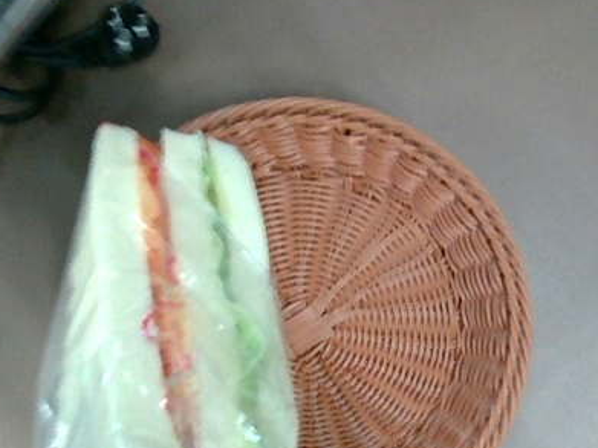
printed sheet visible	N.
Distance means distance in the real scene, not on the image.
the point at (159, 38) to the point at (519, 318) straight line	30.3 cm.
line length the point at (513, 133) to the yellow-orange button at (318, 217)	Can't see any yellow-orange button.
